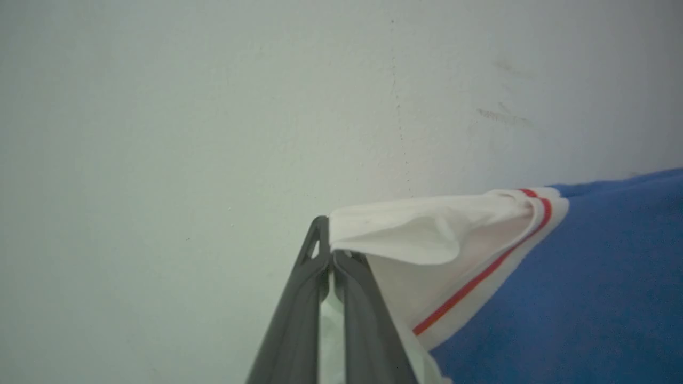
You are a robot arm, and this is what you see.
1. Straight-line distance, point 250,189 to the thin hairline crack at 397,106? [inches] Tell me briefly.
The Euclidean distance from point 250,189 to the thin hairline crack at 397,106 measures 4.0 in.
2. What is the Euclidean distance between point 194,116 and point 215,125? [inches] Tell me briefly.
The estimated distance from point 215,125 to point 194,116 is 0.5 in.
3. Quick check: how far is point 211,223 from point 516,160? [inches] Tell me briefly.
Straight-line distance, point 211,223 to point 516,160: 7.4 in.
